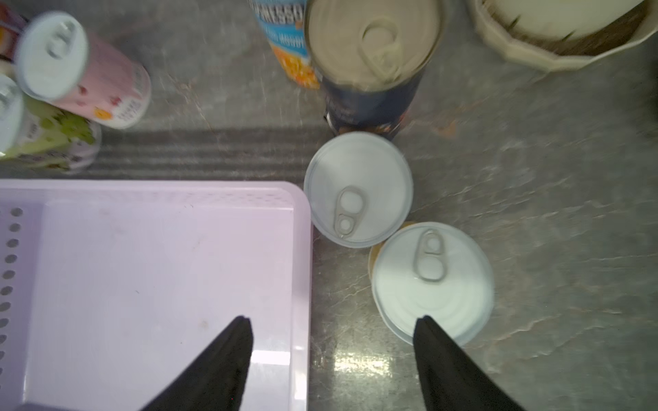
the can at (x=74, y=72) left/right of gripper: left
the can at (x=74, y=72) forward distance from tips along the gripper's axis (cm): 15
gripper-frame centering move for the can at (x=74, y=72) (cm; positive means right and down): -22, -9
